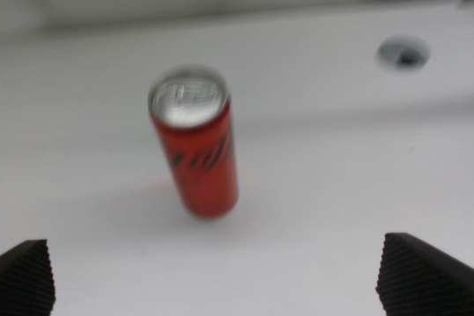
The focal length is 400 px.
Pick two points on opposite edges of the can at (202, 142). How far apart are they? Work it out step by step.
Real size ≈ 4.8 cm
Endpoints: (166, 156), (231, 131)
Size in the image = √((231 − 166)² + (156 − 131)²) = 70 px
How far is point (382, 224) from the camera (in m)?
0.346
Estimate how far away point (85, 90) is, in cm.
48.7
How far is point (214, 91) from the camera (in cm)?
25.6
